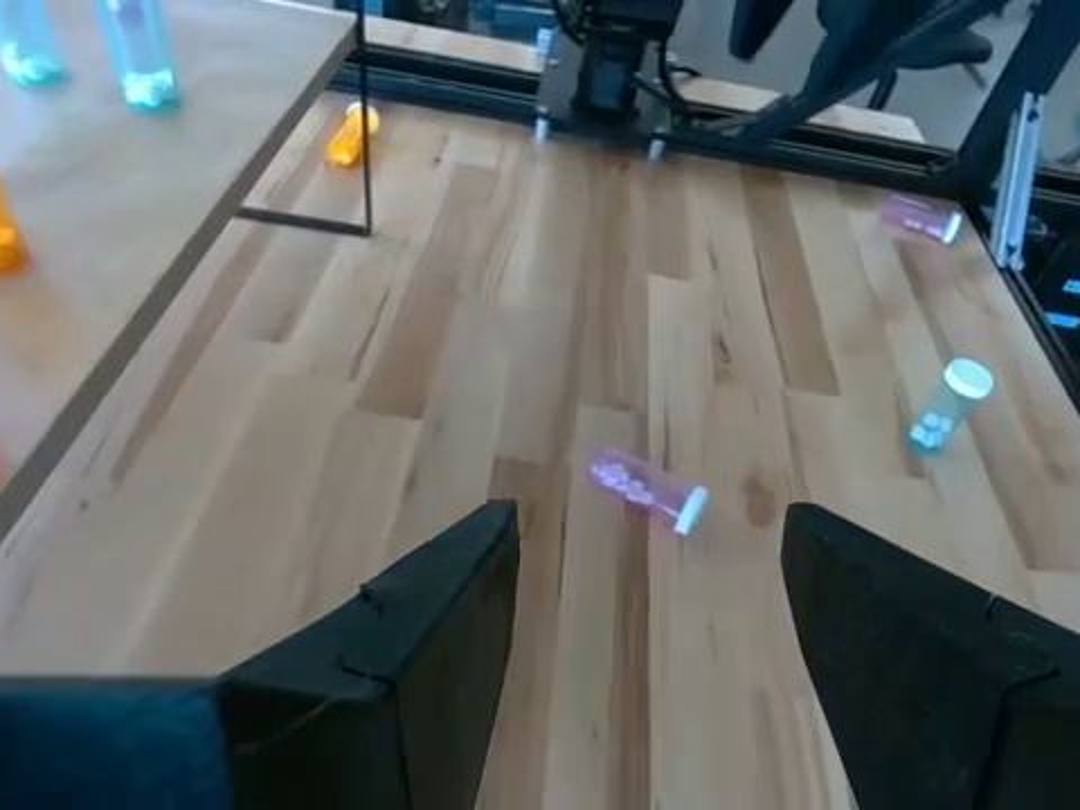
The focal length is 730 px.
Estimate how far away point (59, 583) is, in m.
0.320
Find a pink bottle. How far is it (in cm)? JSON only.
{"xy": [622, 473], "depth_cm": 41.2}
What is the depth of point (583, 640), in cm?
34.6
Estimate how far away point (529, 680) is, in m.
0.329
